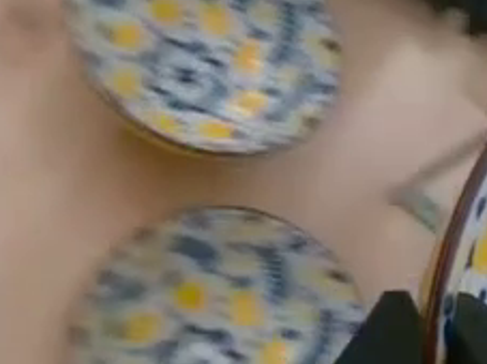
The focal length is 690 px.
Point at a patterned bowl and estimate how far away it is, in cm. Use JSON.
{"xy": [200, 18], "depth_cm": 35.0}
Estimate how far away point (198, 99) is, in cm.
34.4
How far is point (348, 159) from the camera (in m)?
0.388
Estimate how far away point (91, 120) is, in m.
0.325
